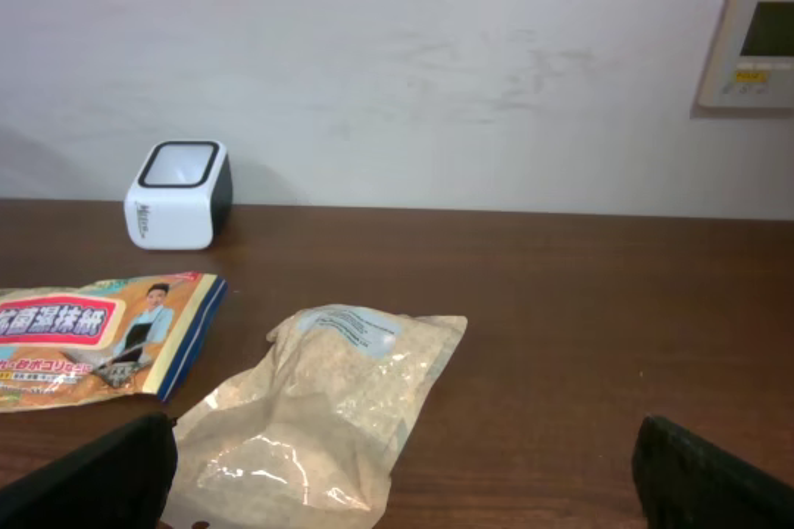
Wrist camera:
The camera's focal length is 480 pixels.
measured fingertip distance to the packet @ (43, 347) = 0.340 metres.
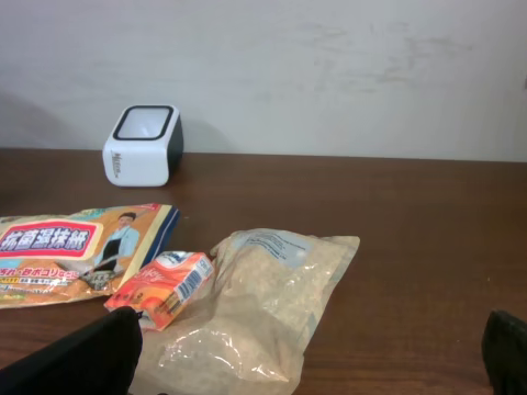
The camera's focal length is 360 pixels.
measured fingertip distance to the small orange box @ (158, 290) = 0.220 metres.
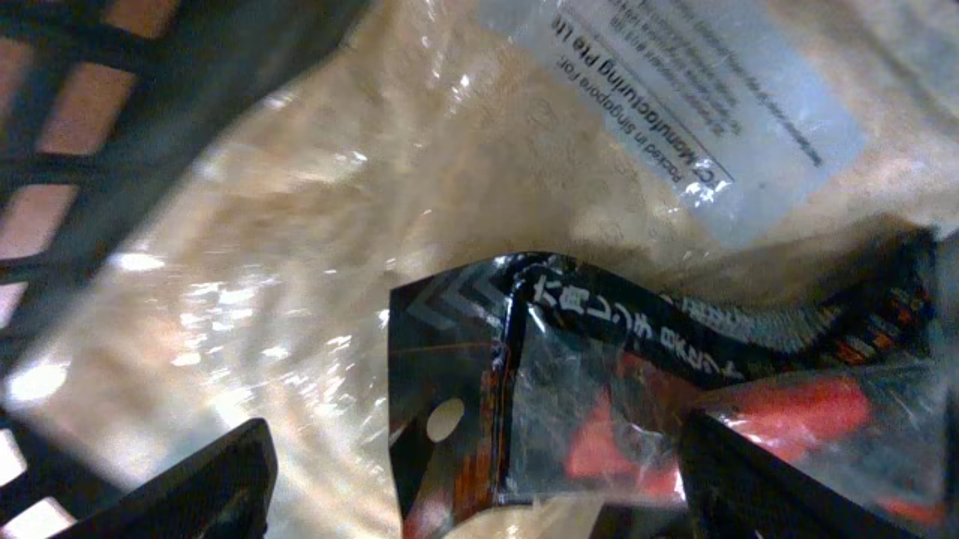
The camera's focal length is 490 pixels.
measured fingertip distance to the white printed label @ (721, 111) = 0.096 metres.
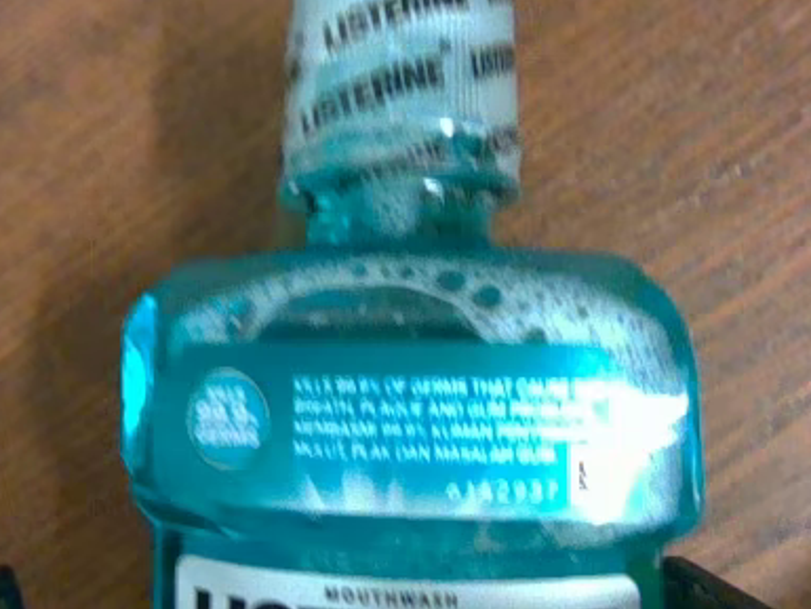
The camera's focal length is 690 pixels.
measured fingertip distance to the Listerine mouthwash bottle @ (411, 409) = 0.035 metres.
